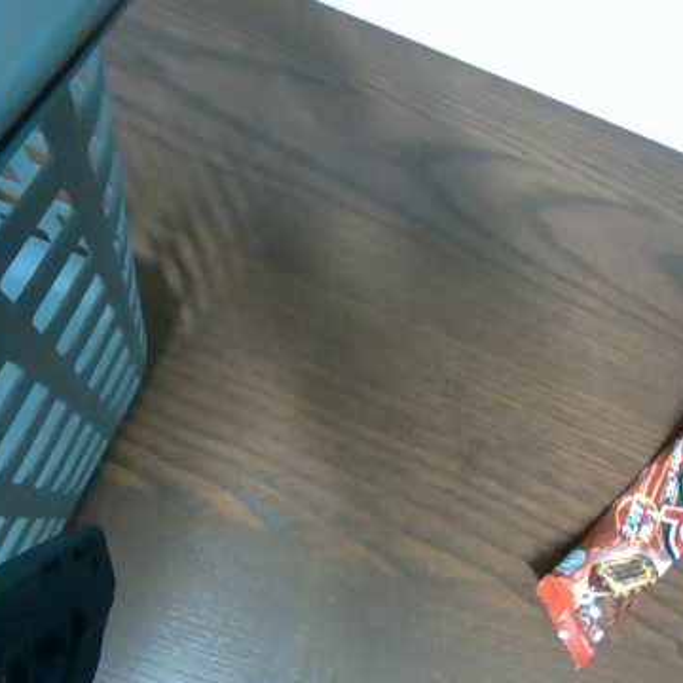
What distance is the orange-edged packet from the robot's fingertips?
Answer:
The fingertips are 29.6 cm from the orange-edged packet.
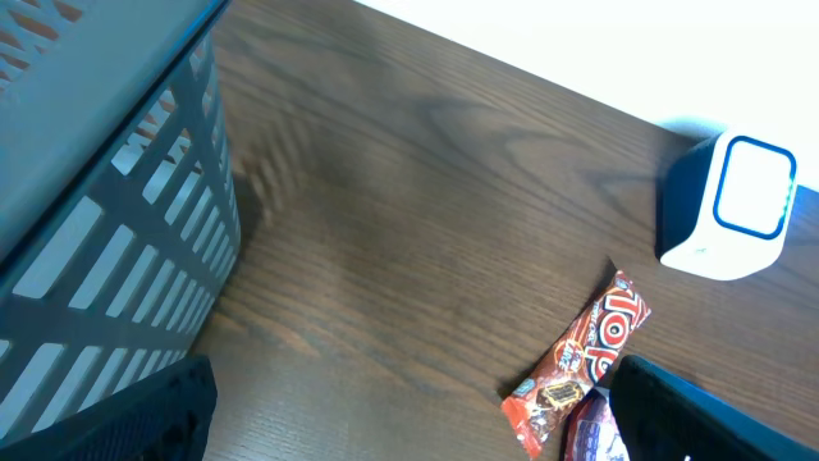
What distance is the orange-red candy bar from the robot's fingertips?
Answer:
The fingertips are 29.8 cm from the orange-red candy bar.
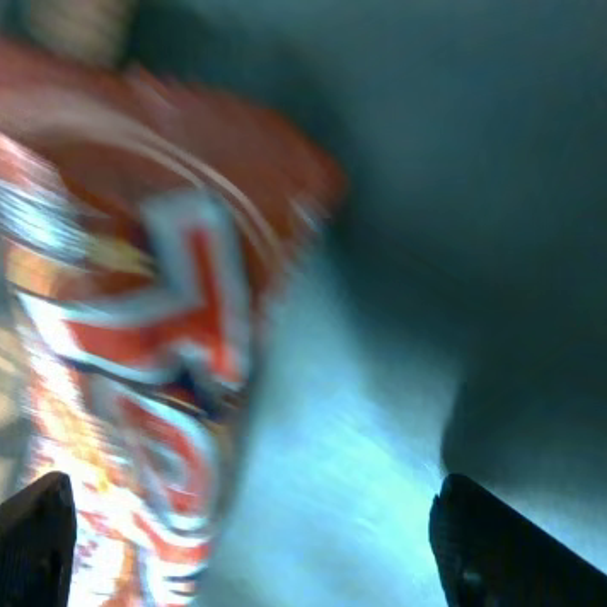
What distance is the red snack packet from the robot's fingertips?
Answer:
The fingertips are 5.5 cm from the red snack packet.
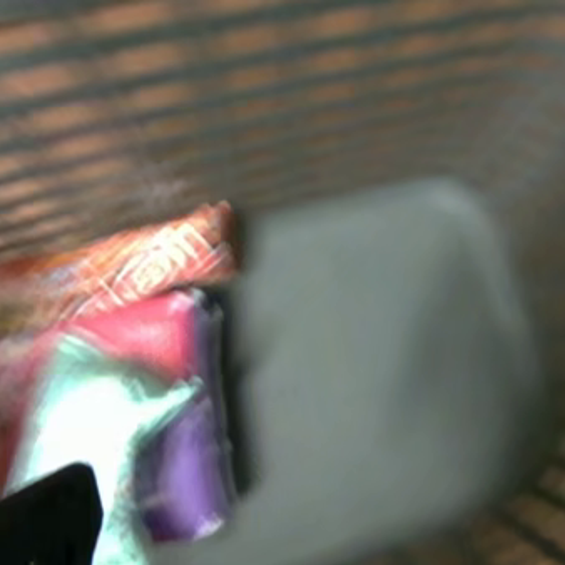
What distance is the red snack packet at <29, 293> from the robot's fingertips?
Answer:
The fingertips are 28.4 cm from the red snack packet at <29, 293>.
